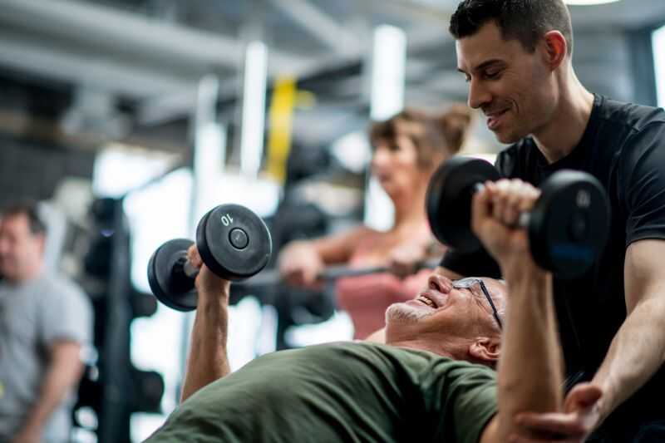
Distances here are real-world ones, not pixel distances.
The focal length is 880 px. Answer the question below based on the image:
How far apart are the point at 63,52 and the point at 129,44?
2.17ft

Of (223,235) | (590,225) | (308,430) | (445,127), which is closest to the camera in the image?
(590,225)

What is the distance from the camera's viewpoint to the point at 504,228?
3.77 feet

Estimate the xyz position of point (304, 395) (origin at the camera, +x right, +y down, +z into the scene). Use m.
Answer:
(-0.04, 0.27, 1.35)

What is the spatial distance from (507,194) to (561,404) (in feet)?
0.94

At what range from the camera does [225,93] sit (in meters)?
5.06

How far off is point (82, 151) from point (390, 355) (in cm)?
675

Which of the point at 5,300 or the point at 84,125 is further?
the point at 84,125

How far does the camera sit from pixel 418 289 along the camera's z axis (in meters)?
2.71

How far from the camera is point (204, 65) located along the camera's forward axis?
242 inches

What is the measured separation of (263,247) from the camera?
177 centimetres

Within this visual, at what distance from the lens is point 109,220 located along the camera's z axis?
4.75 m

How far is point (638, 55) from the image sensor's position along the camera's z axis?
380 centimetres

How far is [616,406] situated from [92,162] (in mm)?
6926

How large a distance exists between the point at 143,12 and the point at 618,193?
574 cm

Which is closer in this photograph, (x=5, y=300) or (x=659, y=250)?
(x=659, y=250)

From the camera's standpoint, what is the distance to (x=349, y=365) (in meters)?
1.39

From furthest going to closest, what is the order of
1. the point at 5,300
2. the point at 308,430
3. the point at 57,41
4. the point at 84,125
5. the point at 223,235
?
the point at 84,125, the point at 57,41, the point at 5,300, the point at 223,235, the point at 308,430

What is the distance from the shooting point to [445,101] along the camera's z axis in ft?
23.5

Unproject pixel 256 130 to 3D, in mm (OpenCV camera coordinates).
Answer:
(-376, -452, 4363)

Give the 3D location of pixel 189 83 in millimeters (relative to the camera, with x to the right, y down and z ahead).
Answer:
(-1117, -1081, 6910)

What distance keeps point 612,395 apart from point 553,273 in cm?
34

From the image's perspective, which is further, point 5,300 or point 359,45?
point 359,45
